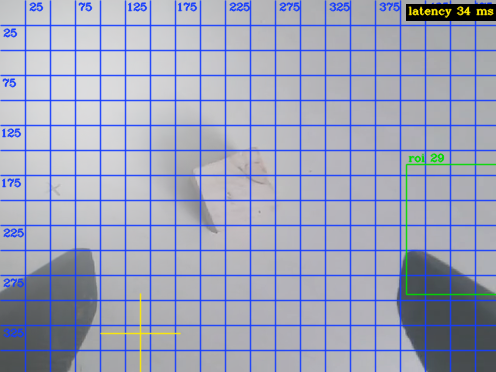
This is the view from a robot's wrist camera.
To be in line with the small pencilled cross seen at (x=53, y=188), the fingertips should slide 0.114 meters left.
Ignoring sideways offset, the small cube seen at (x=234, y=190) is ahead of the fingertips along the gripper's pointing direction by 0.095 meters.
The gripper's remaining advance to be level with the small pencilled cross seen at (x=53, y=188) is 0.113 meters.
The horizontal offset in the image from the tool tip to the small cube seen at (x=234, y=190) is 0.005 meters left.
